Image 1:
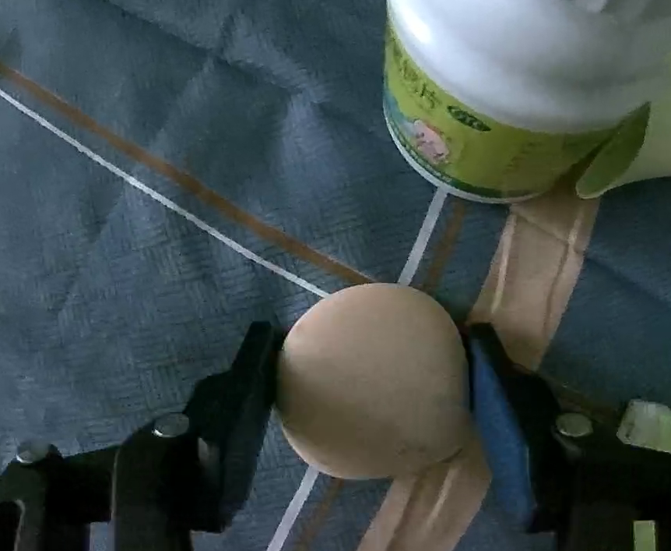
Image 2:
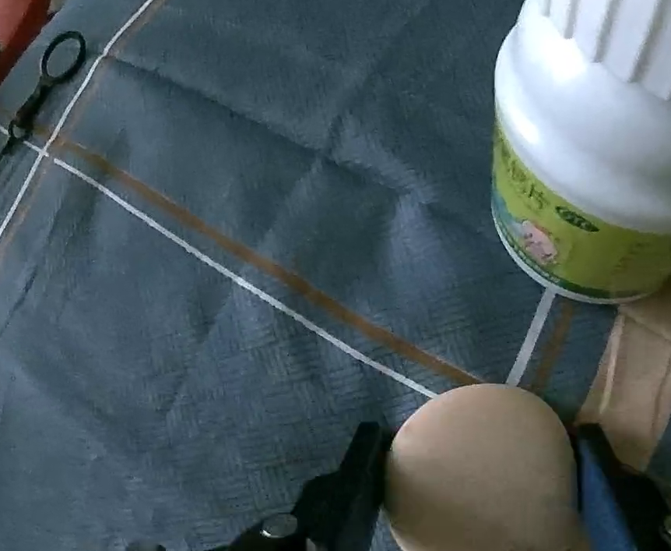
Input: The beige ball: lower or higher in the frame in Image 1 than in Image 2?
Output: higher
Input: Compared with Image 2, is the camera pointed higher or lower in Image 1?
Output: lower
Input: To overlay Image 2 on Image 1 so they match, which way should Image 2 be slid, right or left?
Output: left
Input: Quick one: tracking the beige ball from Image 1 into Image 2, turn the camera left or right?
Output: right
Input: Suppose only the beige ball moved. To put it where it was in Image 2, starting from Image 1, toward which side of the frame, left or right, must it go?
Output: right
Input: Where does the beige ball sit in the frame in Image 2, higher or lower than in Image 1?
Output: lower
